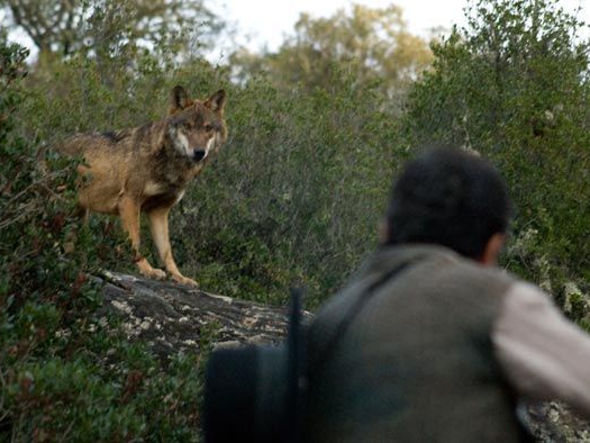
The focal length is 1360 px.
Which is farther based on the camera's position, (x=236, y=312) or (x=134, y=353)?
(x=236, y=312)

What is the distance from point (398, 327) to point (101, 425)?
254cm

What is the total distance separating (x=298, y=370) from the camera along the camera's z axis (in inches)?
108

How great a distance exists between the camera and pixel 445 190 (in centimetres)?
285

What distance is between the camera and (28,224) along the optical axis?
5968 millimetres

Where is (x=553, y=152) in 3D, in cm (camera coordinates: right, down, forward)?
(239, -64, 1256)

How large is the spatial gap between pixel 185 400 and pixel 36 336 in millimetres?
854

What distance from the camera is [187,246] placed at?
12.4 metres

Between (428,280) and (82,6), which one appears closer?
(428,280)

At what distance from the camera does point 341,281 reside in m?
12.8

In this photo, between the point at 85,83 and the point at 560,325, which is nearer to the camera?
the point at 560,325

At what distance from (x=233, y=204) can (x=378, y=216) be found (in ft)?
5.14

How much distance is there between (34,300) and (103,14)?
10.1 m

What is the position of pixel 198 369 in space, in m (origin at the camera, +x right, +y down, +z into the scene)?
(-0.44, 0.67, 6.18)

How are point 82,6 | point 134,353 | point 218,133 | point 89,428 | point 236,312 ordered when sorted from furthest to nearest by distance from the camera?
point 82,6
point 218,133
point 236,312
point 134,353
point 89,428

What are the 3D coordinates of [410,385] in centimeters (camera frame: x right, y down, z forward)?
(23, 33, 274)

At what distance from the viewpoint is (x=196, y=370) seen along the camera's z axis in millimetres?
6067

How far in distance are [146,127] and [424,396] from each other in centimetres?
970

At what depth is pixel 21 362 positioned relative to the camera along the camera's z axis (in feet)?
16.7

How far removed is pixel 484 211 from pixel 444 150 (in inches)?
6.7

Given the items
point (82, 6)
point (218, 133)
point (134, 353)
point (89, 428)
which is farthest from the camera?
point (82, 6)

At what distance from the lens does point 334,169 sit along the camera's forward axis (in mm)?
14159

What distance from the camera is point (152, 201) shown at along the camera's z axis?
1190cm
